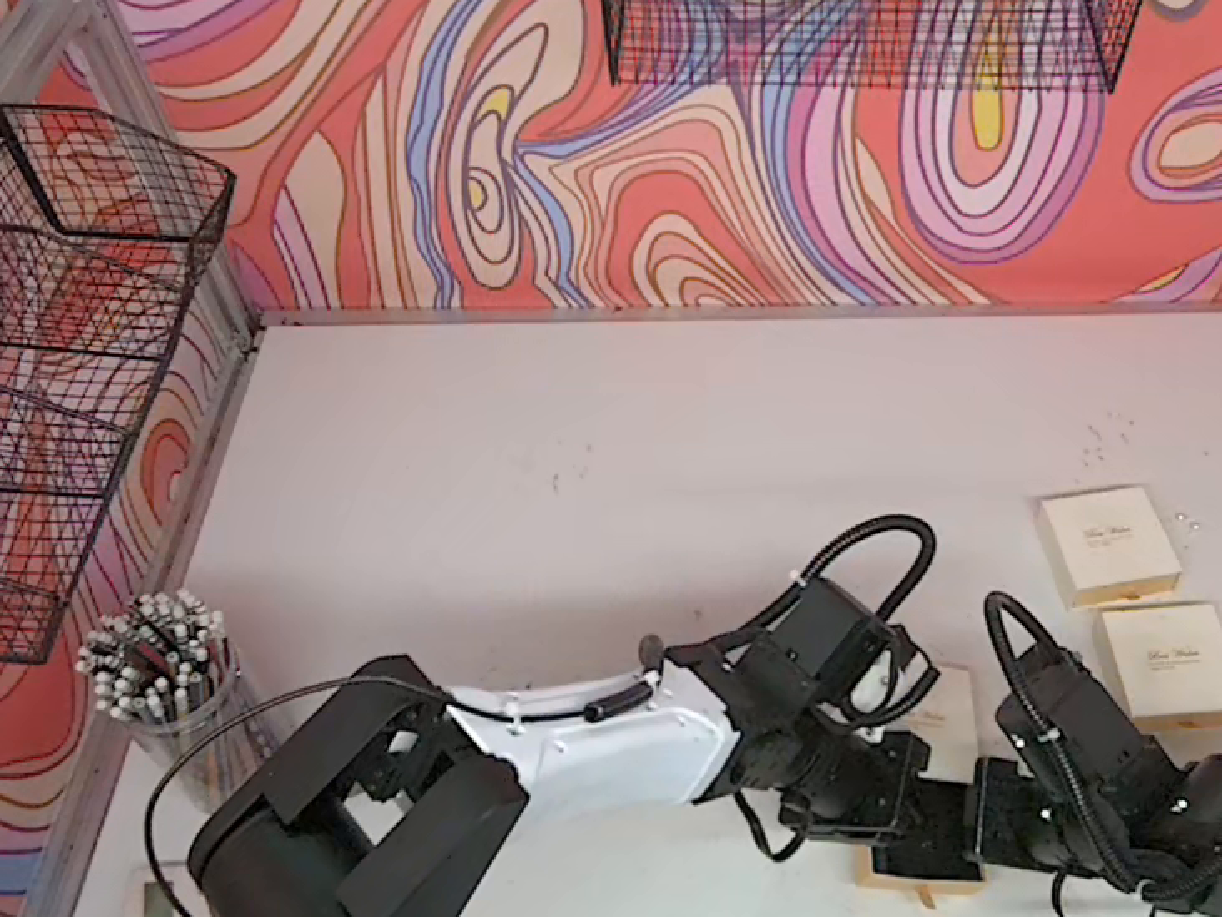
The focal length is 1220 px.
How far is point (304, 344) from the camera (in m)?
1.228
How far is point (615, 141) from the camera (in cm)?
110.9
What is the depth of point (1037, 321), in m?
1.220
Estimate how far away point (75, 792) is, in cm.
96.1
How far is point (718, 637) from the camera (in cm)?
73.3
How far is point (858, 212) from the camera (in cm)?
117.8
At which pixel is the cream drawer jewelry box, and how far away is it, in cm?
(1110, 543), 101.6 cm
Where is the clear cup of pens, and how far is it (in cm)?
(169, 667), 77.5 cm
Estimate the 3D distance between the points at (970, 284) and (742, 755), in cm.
70.6
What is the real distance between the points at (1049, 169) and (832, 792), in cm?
64.7
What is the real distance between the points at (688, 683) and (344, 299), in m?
0.752
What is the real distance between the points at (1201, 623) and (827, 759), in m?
0.378
